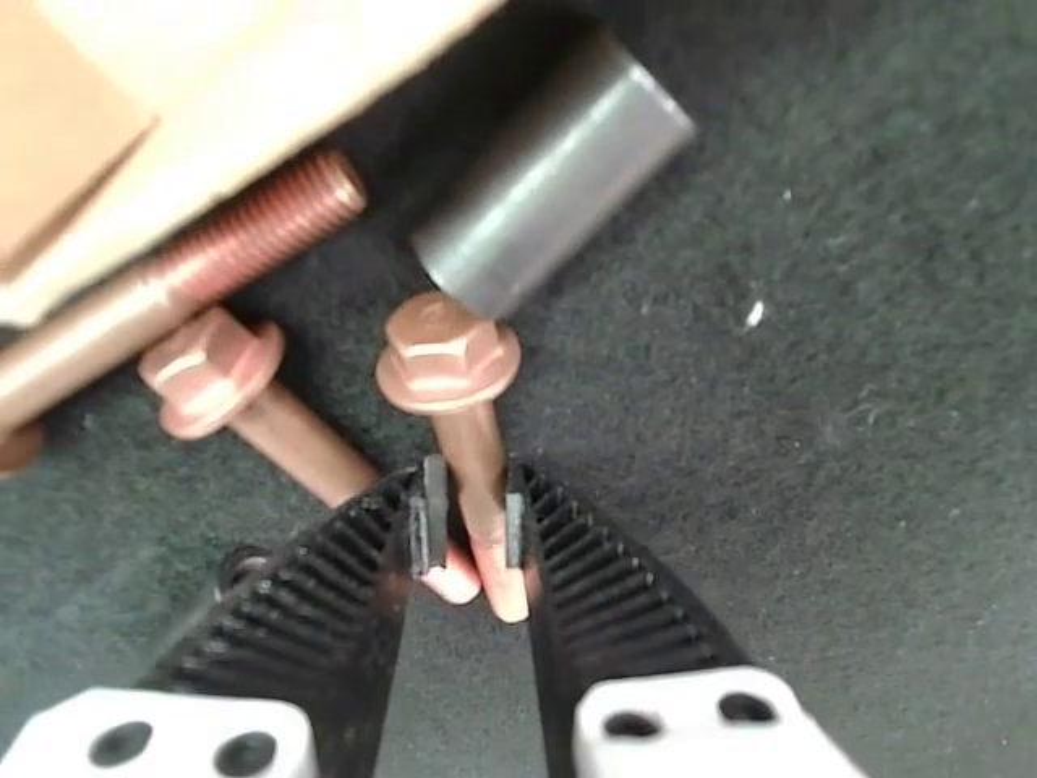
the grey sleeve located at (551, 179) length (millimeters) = 36
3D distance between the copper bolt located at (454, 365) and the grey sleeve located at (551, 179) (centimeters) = 2.8
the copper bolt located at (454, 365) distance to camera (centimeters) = 9.9
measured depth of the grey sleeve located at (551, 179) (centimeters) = 8.8
